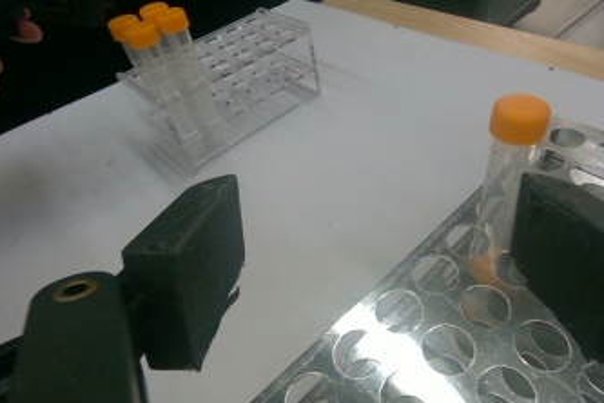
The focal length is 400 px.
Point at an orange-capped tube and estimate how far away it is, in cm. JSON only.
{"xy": [519, 120], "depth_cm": 14.5}
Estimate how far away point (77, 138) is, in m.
0.404
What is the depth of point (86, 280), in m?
0.068
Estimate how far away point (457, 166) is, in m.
0.316
